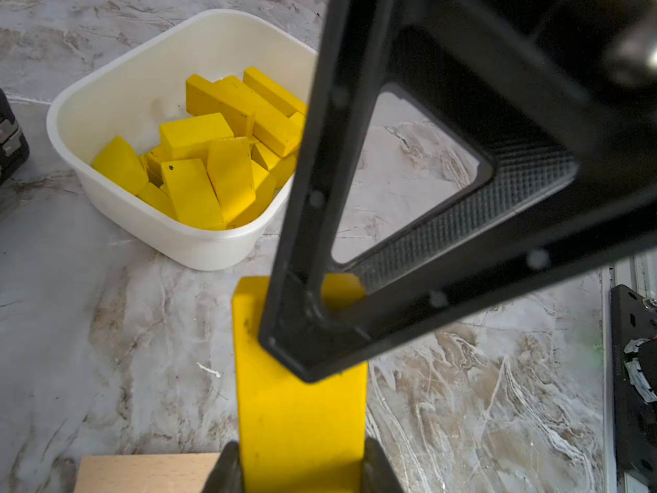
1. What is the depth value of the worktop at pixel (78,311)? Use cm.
22.2
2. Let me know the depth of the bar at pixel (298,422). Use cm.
8.1
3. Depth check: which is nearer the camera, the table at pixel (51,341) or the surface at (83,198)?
table at pixel (51,341)
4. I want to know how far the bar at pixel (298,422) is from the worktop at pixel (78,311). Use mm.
213
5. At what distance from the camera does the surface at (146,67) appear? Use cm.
28.5
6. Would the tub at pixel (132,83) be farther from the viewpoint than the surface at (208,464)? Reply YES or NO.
YES.
